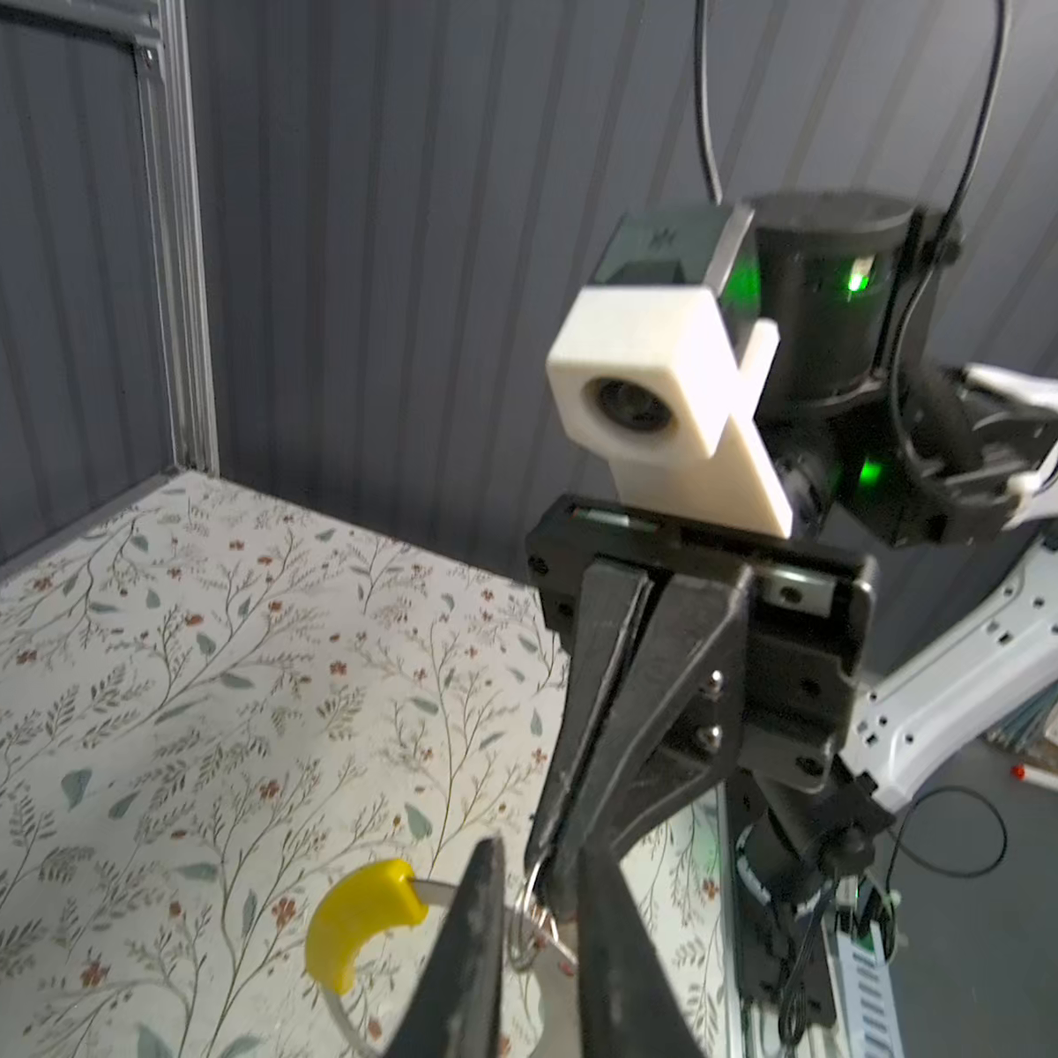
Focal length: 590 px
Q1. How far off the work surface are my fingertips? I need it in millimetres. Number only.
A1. 362

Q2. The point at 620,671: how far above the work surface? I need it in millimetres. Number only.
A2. 347

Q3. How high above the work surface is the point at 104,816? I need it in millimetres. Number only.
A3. 0

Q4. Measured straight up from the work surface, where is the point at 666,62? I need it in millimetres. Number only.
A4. 514

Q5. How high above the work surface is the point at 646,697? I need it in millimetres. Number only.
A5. 350

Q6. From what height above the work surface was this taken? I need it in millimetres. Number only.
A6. 454

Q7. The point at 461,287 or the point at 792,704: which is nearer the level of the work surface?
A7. point at 461,287

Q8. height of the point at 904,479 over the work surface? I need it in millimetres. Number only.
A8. 374

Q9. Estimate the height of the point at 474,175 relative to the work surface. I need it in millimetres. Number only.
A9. 395

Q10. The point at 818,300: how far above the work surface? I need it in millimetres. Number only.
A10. 428

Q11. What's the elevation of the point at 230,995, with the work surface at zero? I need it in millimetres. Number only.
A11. 0

